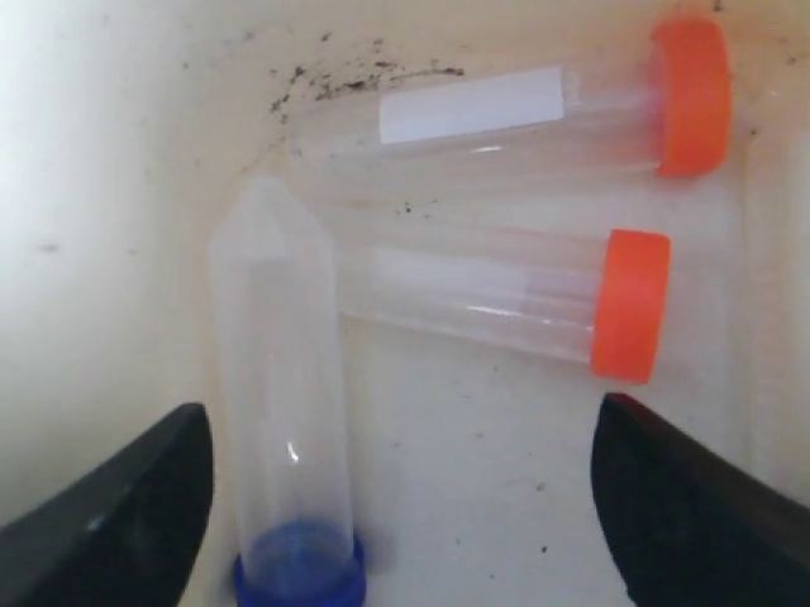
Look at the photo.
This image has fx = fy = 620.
the blue cap near (301,582) L-R distance from jaws - 2.6 cm left.
depth at the blue cap near (301,582) - 16.4 cm.
wrist frame vert delta from the gripper's centerline to the blue cap near (301,582) - 6.0 cm down.
